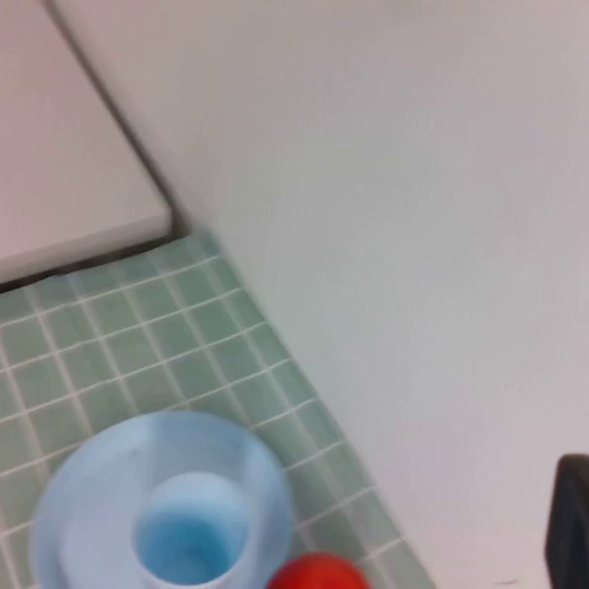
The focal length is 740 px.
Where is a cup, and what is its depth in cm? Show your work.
Position in the image: (188, 540)
Edge pixels: (148, 500), (239, 557)
Apparent span = √((239 - 148)² + (557 - 500)²) = 107 px
Actual span ≈ 8.2 cm
Depth = focal length × actual span / apparent span = 740 × 8.2 / 107 = 56.7 cm
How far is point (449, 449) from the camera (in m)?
0.502
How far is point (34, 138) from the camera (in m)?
0.852
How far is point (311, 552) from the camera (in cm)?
58.7
